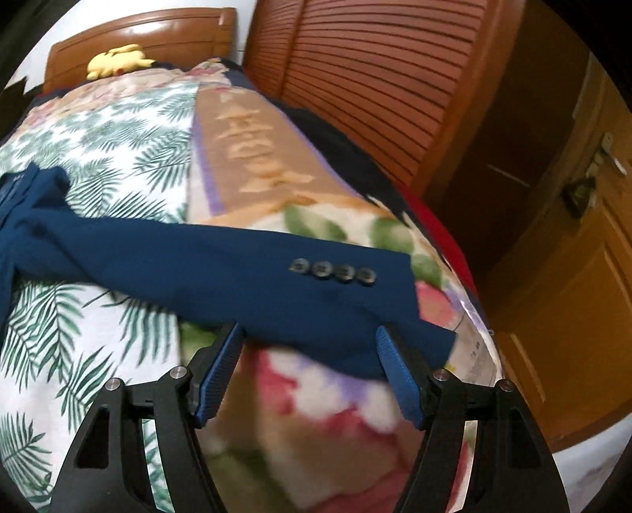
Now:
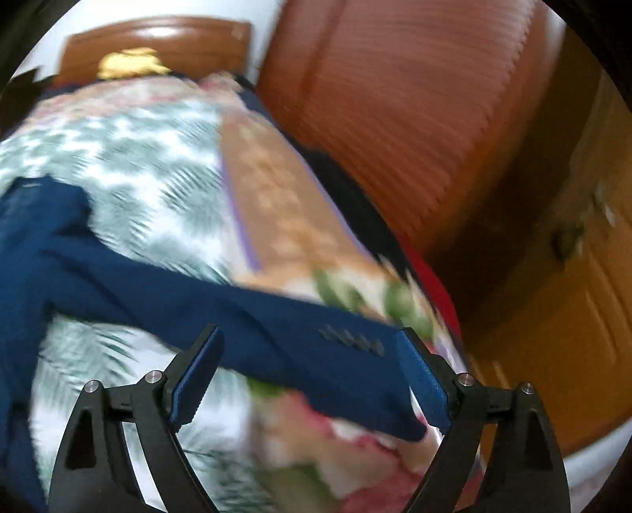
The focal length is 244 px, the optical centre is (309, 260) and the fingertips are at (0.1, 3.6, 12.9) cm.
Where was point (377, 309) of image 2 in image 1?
[364, 242]
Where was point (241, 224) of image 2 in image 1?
[209, 173]
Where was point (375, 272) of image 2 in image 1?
[361, 207]
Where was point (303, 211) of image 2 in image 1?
[278, 155]
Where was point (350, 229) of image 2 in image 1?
[333, 169]
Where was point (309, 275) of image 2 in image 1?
[279, 211]
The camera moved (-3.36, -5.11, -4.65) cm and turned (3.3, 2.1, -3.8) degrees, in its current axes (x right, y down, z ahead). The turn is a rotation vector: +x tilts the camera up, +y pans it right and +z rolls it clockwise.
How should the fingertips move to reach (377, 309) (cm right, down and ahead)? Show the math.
Match in image 1: (364, 242)
Lens distortion: small
With the camera's turn undone = (364, 242) rotated by (-3.3, -2.1, 3.8) degrees = (355, 260)
Shift in y = 260 - 309 = -49 px
Pixels from centre = 260 - 260 = 0 px
Depth = (focal length * move down - pixels from centre * move ahead) / shift = (244 * (-5.11) - 0 * (-4.65)) / (-49) = (-1246.84 - 0) / (-49) = -1246.84 / (-49) = 25.4 cm
Right of the camera ≈ 7.4 cm
Down from the camera ≈ 5.3 cm
From the fingertips = (right, down, depth) - fingertips = (7.4, 5.3, 25.4) - (0.1, 3.6, 12.9) = (7.3, 1.7, 12.5) cm
Is that point where the fingertips would close? no
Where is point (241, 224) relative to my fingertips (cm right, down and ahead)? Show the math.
Match in image 1: (209, 173)
Lens distortion: too large to triangulate
Estimated depth ≈ 30.8 cm
Right of the camera ≈ -8.8 cm
Down from the camera ≈ -4.7 cm
From the fingertips = (right, down, depth) - fingertips = (-8.8, -4.7, 30.8) - (0.1, 3.6, 12.9) = (-8.9, -8.3, 17.9) cm
Is that point where the fingertips would close? no
